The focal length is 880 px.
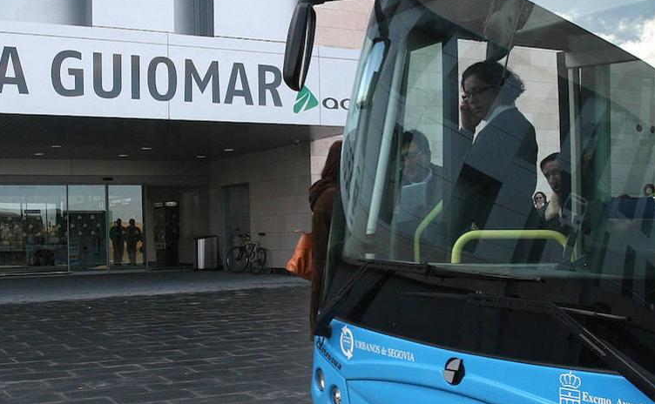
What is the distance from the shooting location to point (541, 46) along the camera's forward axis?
10.1 feet

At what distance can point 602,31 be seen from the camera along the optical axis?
113 inches

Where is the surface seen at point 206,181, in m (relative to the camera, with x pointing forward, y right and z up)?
(25.48, -3.50, 0.59)

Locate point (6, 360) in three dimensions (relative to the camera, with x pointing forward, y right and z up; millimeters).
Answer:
(8503, -3137, -1554)

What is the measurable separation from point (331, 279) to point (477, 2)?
1.27 m

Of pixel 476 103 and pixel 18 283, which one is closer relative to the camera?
pixel 476 103

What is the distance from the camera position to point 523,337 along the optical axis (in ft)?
8.83

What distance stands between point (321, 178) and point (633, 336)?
8.45 feet

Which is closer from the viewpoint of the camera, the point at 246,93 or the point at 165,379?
the point at 165,379

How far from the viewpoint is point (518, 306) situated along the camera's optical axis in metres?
2.70

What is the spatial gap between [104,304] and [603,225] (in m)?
12.8

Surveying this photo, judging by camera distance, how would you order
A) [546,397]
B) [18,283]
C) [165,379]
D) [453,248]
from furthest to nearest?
[18,283] > [165,379] > [453,248] > [546,397]

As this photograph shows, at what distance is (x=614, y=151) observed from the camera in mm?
2761

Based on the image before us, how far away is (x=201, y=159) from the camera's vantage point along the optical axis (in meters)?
24.9

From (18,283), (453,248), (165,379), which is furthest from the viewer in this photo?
(18,283)

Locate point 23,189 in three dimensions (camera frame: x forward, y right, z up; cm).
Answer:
(2365, -823, 34)

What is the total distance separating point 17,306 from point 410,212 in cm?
1230

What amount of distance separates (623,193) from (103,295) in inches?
570

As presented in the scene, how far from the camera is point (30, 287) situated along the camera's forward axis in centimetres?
1873

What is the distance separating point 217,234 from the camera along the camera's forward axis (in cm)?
2464

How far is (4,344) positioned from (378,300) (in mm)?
7527

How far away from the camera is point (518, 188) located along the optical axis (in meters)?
3.03

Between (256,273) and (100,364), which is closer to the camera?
(100,364)
